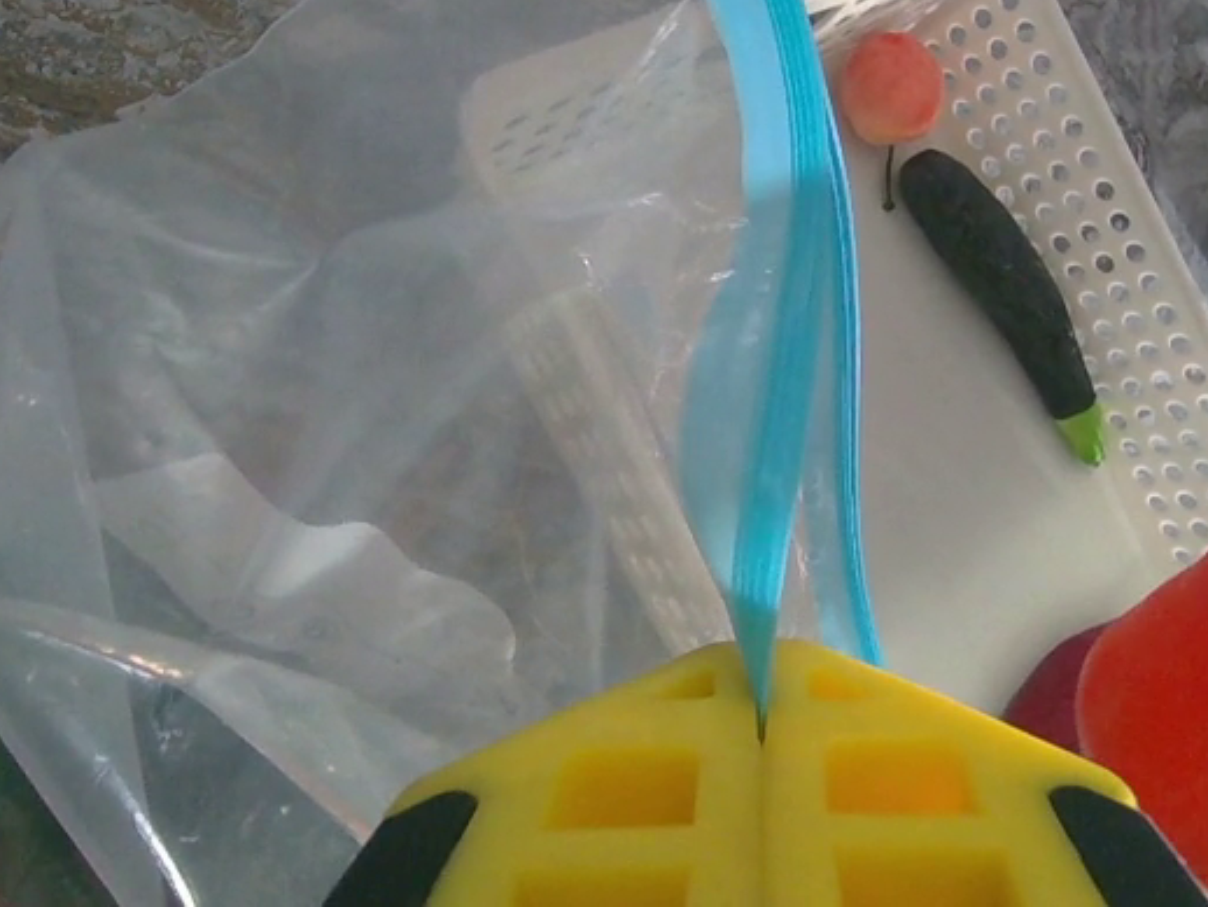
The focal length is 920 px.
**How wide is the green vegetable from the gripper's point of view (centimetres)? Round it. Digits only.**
3

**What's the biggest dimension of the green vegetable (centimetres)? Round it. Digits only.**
15

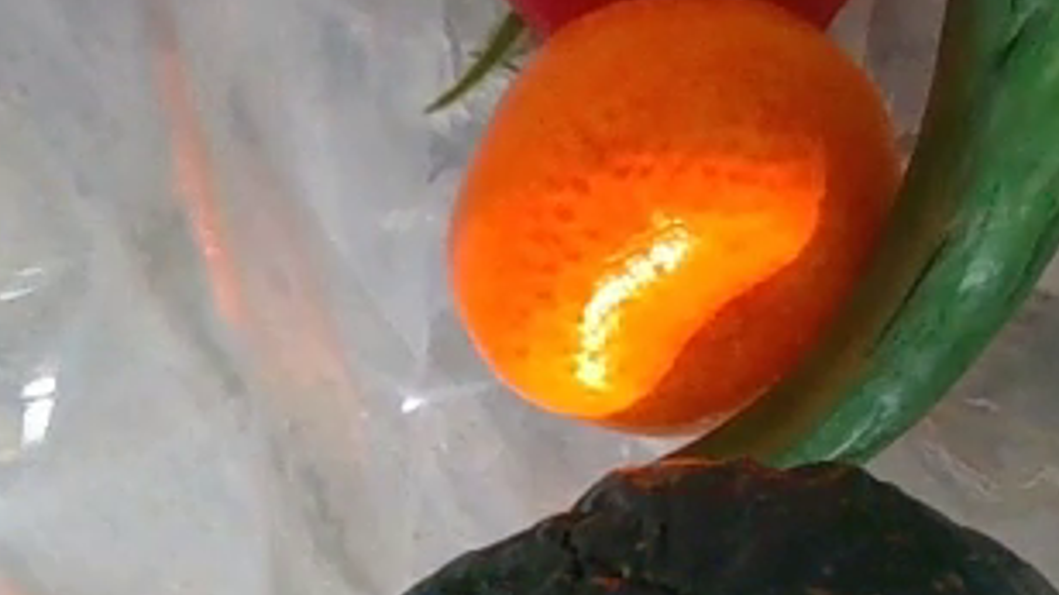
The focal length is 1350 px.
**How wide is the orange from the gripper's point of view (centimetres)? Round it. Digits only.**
5

